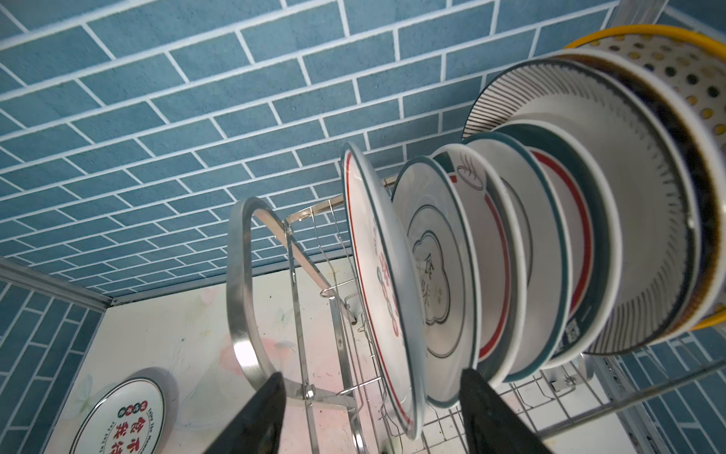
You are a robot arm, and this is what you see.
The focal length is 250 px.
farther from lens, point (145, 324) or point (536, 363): point (145, 324)
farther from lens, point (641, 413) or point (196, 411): point (196, 411)
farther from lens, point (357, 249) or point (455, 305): point (357, 249)
